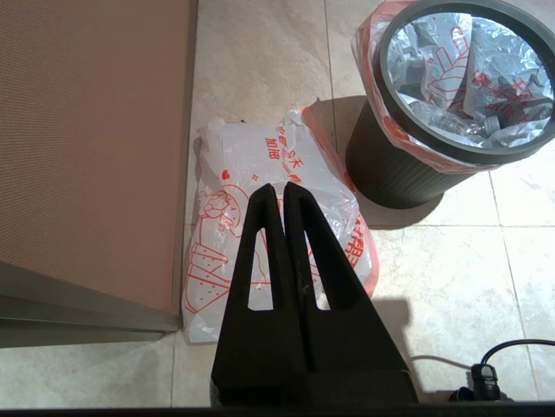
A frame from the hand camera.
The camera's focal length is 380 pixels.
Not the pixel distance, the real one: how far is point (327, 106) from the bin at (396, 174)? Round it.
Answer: About 0.30 m.
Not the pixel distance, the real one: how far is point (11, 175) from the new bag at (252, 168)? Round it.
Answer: About 0.43 m.
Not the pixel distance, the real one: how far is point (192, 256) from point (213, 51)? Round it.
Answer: About 0.51 m.
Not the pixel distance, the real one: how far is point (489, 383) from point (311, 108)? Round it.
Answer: About 0.59 m.
